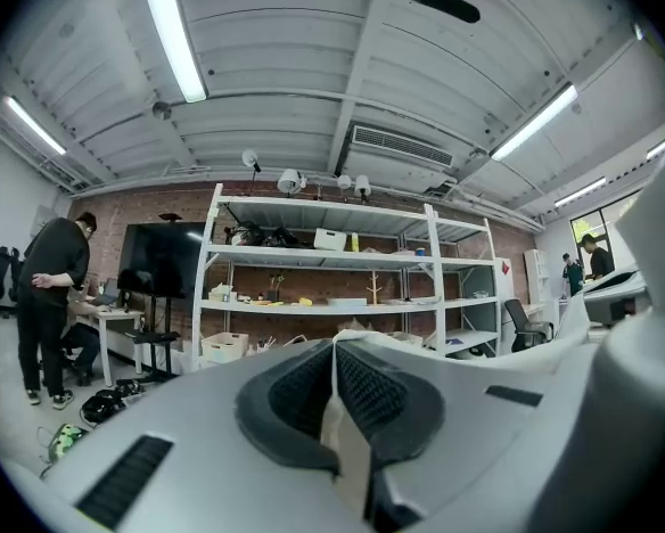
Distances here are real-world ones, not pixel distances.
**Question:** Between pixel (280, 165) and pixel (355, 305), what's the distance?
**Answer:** Approximately 207 cm.

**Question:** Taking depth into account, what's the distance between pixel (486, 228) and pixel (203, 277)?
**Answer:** Approximately 289 cm.

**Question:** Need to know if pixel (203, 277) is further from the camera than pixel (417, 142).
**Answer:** No.

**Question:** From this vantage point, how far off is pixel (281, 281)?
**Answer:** Approximately 178 cm.

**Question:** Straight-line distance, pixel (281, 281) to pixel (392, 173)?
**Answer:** Approximately 178 cm.

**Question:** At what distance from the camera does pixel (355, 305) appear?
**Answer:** Approximately 126 cm.

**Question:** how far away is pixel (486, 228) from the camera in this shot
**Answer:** Approximately 162 cm.

